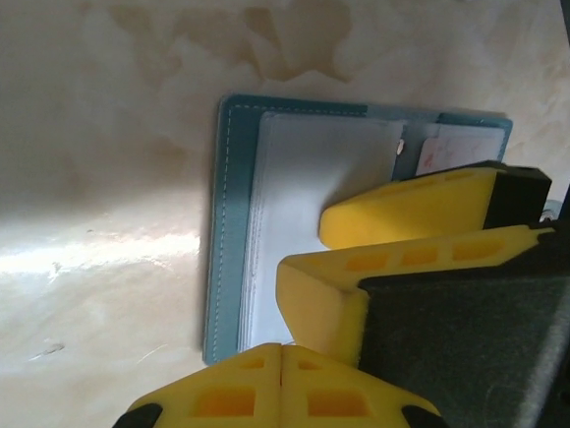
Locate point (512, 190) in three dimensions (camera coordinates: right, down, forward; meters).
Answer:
(0.075, -0.008, 0.127)

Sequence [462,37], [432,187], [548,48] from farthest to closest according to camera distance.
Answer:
1. [548,48]
2. [462,37]
3. [432,187]

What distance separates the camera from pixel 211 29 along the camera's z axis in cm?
11.0

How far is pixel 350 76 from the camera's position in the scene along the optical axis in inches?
5.53

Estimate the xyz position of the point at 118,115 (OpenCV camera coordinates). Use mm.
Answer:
(-46, -27, 106)

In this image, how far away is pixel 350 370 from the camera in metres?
0.075

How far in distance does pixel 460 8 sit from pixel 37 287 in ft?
0.595

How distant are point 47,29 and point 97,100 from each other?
0.019 metres

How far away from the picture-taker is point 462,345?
7.1 centimetres

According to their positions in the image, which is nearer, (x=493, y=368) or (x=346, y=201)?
(x=493, y=368)

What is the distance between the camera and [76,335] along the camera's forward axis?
4.88 inches

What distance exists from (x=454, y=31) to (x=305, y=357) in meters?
0.144

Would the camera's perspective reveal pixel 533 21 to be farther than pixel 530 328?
Yes

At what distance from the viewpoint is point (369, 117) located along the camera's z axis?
0.152 m

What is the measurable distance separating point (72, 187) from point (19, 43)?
0.037 m

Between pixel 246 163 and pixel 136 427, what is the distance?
3.57 inches

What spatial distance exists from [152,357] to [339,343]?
0.300 feet

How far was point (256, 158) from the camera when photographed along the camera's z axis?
133mm

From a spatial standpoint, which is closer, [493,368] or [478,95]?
[493,368]

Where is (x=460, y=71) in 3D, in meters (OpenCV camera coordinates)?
(0.076, -0.062, 0.169)

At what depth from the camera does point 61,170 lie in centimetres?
10.4

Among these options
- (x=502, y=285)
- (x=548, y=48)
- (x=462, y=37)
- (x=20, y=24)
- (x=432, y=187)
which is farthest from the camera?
(x=548, y=48)

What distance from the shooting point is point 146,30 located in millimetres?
102
